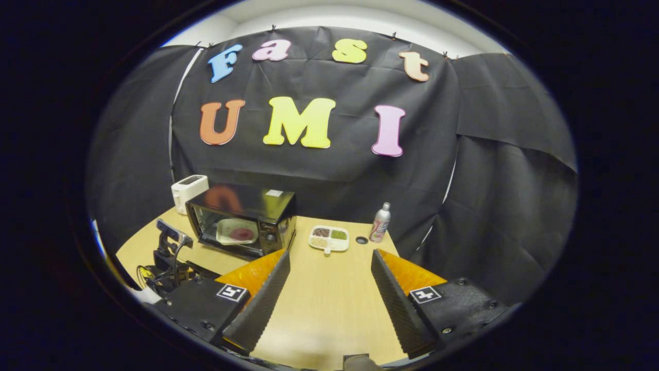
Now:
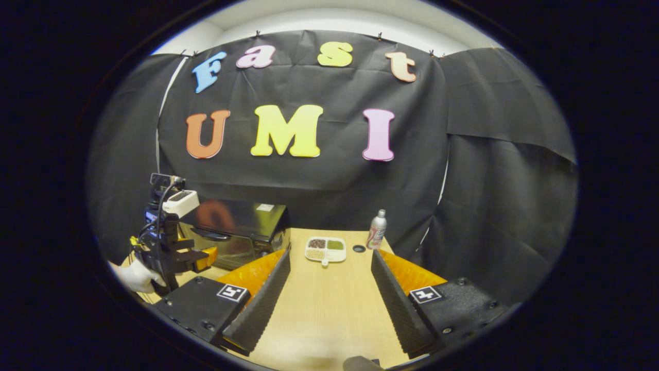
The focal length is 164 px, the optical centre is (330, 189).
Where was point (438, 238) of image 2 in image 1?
[440, 238]
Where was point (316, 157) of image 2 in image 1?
[326, 148]
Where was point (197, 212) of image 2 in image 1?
[206, 196]
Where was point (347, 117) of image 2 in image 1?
[359, 112]
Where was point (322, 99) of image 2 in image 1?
[335, 93]
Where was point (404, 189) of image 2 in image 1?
[411, 186]
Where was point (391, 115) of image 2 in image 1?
[402, 112]
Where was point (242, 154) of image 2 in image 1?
[254, 142]
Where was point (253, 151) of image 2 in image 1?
[265, 140]
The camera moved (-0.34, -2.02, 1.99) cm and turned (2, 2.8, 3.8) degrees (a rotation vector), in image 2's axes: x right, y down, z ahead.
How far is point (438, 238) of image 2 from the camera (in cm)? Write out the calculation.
Same point in image 1: (440, 238)
Lens distortion: too large to triangulate
Estimated depth ≈ 74.8 cm
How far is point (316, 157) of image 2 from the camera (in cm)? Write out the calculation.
Same point in image 1: (326, 148)
Lens distortion: too large to triangulate
Estimated depth ≈ 75.2 cm
